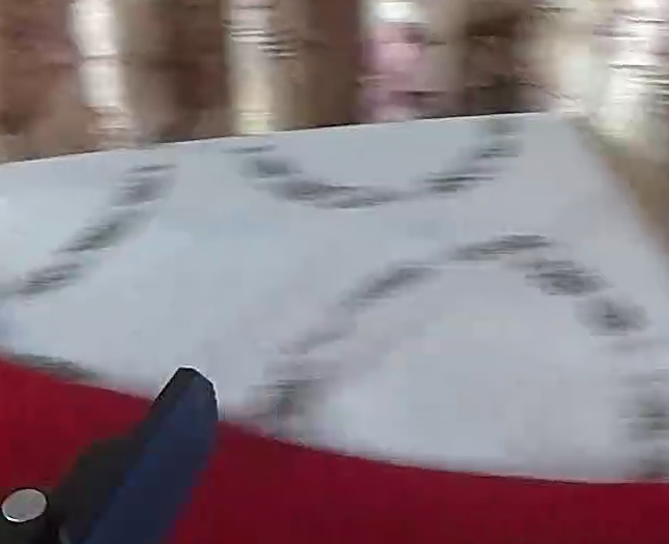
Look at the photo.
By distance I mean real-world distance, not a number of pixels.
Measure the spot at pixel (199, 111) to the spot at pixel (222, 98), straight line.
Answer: 0.021m
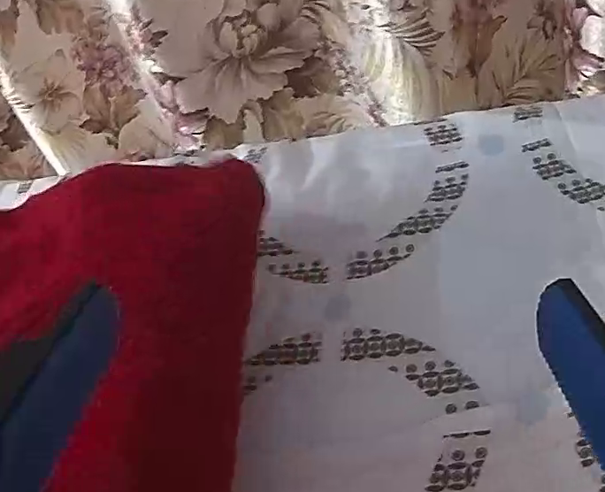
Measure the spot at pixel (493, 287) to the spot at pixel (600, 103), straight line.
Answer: 0.163m
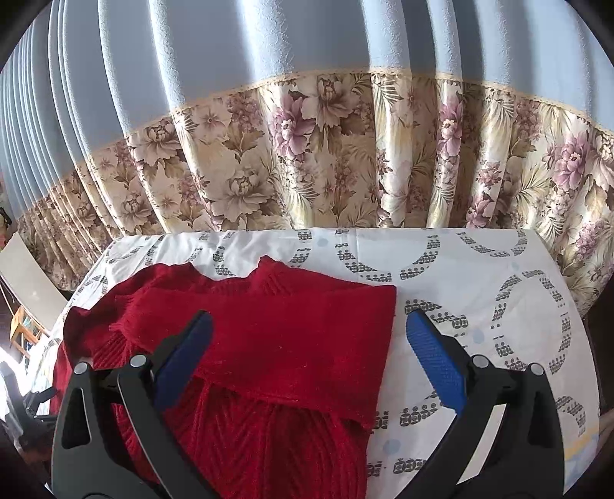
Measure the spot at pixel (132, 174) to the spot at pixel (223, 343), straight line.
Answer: 0.727m
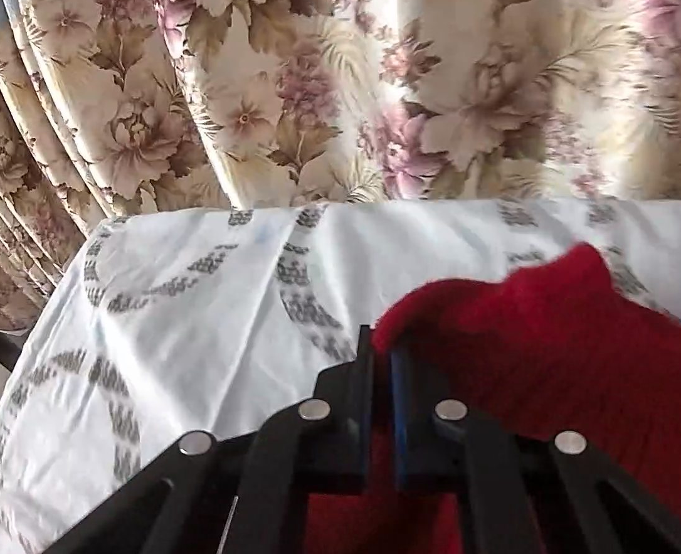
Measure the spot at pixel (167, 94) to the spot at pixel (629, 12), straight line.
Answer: 0.568m
